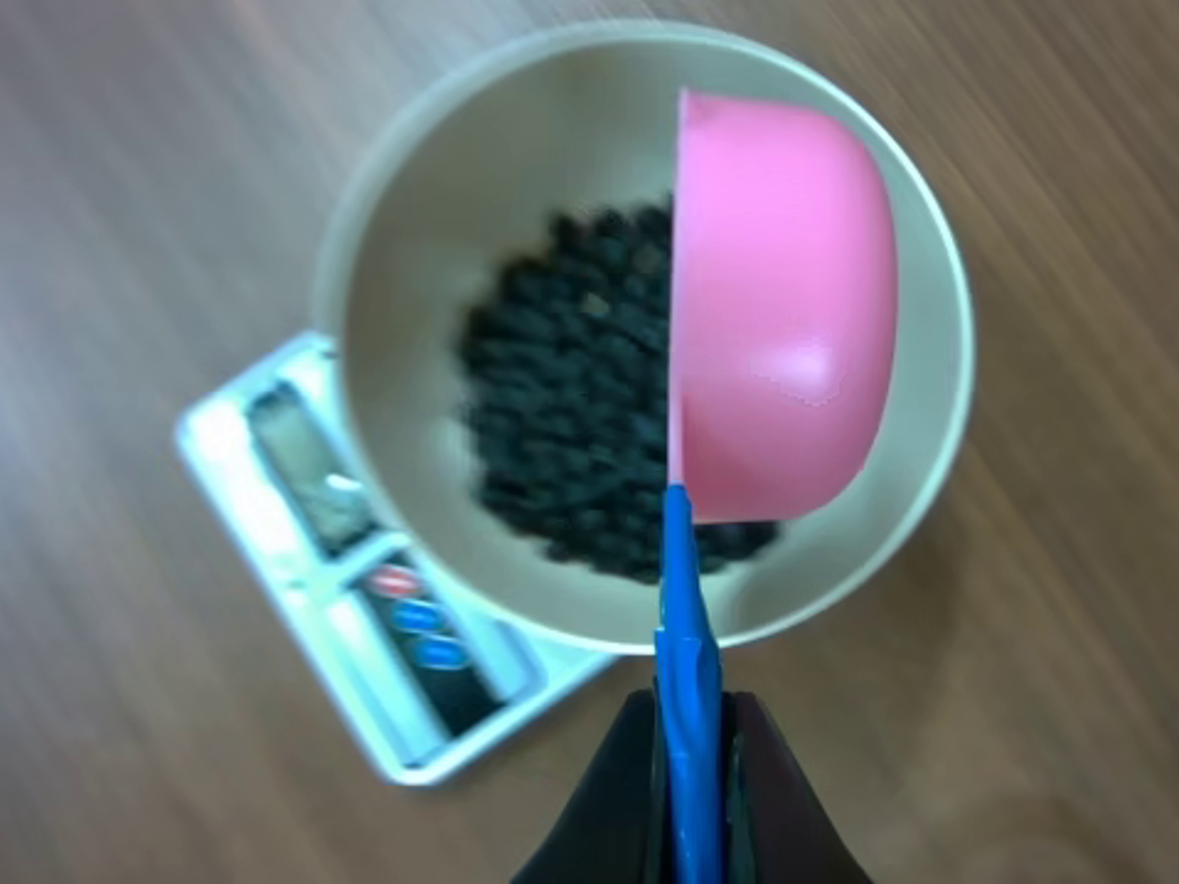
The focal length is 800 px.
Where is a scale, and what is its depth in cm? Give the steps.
Location: (441, 678)
Opposite edges: (251, 368), (511, 736)
Size in the image = √((511 − 251)² + (736 − 368)²) = 451 px
Actual size ≈ 15.7 cm
Distance = focal length × actual size ÷ size in the image = 800 × 15.7 ÷ 451 = 27.8 cm
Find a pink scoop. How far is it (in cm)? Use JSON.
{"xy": [786, 247], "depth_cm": 12.7}
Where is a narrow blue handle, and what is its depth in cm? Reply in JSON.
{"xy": [687, 646], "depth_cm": 8.0}
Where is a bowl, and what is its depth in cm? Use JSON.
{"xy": [535, 136], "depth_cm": 23.5}
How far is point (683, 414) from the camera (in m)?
0.129
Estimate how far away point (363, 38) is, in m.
0.322
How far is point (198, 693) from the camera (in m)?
0.280
